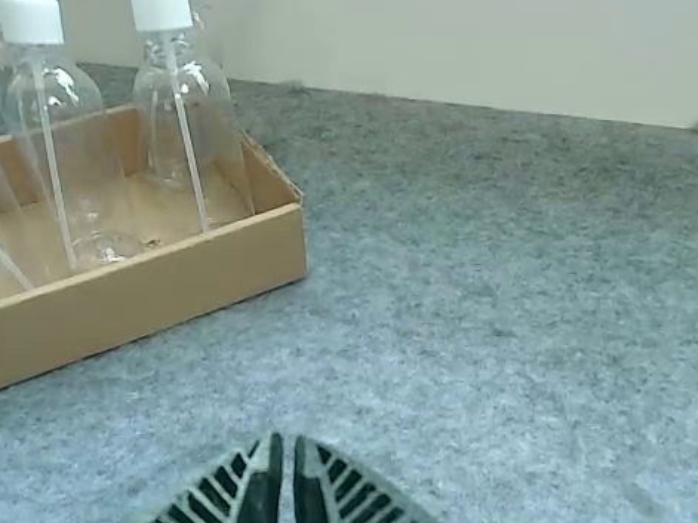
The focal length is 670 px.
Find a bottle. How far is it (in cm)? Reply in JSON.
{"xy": [55, 114], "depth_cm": 28.3}
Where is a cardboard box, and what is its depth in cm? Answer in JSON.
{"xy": [25, 335], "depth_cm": 26.5}
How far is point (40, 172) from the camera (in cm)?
29.8
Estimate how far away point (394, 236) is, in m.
0.338
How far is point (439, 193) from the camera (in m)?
0.364
